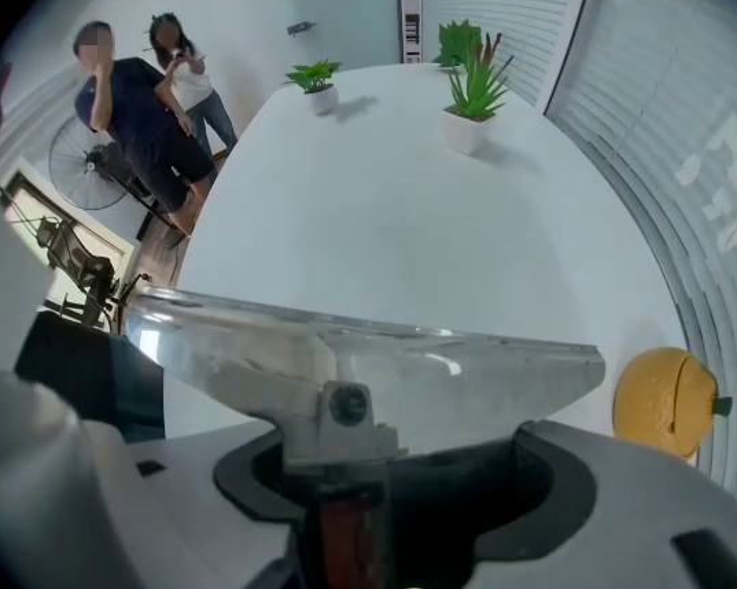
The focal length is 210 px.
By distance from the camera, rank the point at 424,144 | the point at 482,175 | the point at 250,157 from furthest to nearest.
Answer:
the point at 250,157 > the point at 424,144 > the point at 482,175

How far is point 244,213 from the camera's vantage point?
22.8 centimetres

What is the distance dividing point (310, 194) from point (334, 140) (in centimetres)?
11.0

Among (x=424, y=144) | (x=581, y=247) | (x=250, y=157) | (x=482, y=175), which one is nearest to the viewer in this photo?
(x=581, y=247)

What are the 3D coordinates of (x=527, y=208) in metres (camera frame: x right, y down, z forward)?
(0.147, -0.085, 0.156)

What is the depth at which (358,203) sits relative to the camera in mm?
191

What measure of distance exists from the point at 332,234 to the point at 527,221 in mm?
177

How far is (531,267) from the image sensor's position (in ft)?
0.446

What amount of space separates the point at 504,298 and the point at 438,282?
52mm

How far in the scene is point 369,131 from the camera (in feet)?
0.811

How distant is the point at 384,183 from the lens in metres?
0.197

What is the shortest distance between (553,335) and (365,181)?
220 mm

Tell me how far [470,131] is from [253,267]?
0.841 ft

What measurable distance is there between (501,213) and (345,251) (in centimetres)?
14.4

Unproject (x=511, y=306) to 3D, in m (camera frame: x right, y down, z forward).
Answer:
(0.105, 0.008, 0.131)

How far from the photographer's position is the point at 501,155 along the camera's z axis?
190mm

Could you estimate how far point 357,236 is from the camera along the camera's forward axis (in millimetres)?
177

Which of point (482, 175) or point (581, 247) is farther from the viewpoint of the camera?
point (482, 175)

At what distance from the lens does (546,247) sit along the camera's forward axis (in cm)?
13.8

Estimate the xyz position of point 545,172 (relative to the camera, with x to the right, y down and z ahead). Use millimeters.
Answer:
(198, -147, 171)

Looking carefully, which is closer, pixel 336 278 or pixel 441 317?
pixel 441 317

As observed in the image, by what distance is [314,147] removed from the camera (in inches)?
9.98

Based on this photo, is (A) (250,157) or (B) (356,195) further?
(A) (250,157)
